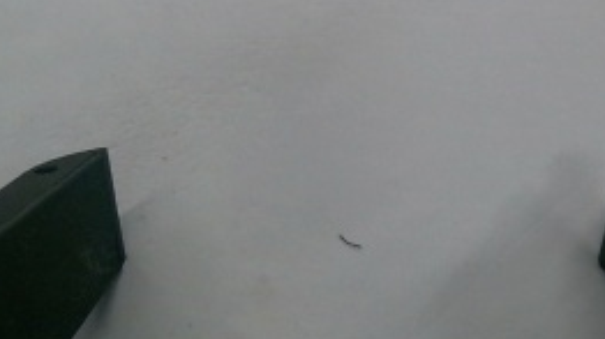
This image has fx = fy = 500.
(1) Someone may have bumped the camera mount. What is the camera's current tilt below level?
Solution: about 62 deg
